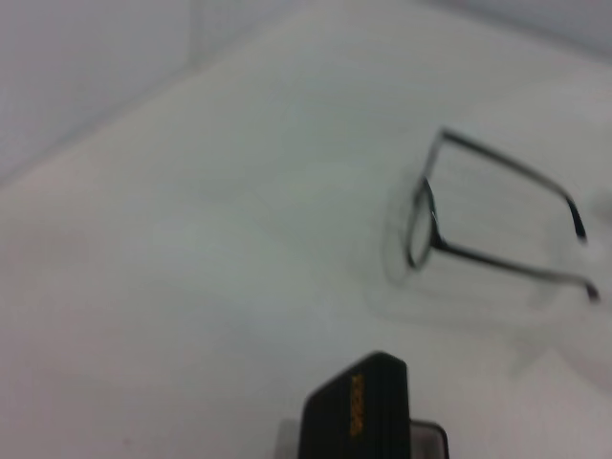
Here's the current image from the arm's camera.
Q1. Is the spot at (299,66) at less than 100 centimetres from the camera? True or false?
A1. True.

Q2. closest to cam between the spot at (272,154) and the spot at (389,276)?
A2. spot at (389,276)

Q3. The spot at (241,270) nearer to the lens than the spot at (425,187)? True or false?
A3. True.

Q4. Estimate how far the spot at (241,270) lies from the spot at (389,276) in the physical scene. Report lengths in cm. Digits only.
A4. 10.6

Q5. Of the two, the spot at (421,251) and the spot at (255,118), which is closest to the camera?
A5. spot at (421,251)

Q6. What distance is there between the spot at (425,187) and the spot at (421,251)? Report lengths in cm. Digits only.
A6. 8.0

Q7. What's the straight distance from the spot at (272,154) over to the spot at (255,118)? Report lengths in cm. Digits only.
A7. 5.4

